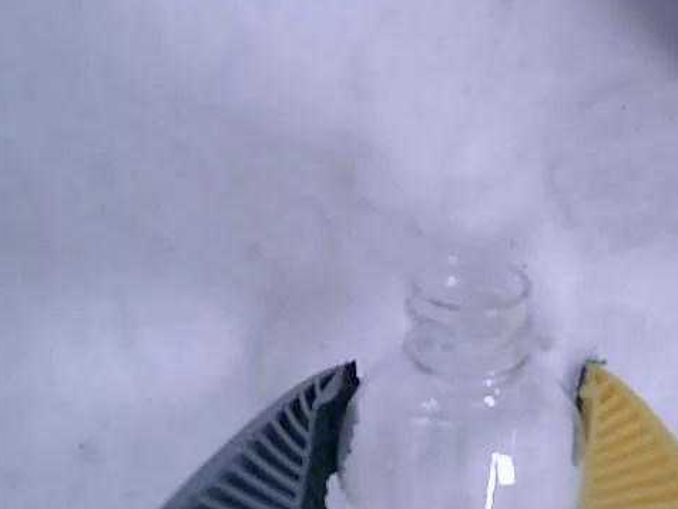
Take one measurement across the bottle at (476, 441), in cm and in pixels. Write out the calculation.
Physical span ≈ 4.3 cm
Edges: (342, 441), (580, 441)
Span in pixels = 580 - 342 = 238 px
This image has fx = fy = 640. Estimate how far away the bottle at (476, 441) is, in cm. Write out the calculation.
Distance = focal length · physical span / span in pixels = 640 · 4.3 / 238 = 11.6 cm
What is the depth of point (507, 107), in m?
0.130
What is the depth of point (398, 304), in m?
0.141
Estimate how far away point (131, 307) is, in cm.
14.0
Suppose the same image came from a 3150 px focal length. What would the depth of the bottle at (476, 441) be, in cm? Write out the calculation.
Distance = focal length · physical span / span in pixels = 3150 · 4.3 / 238 = 56.9 cm
